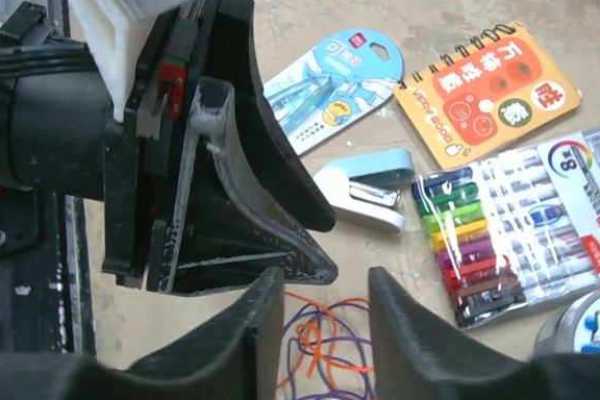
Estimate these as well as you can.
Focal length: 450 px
The side-to-side move that centers the gripper on the marker pack near column 550, row 218 is 5 inches right.
Measured at the fingertips, my distance to the orange spiral notebook near column 495, row 91 is 9 inches.
Depth-wise, along the approach, the marker pack near column 550, row 218 lies in front of the fingers by 4 inches.
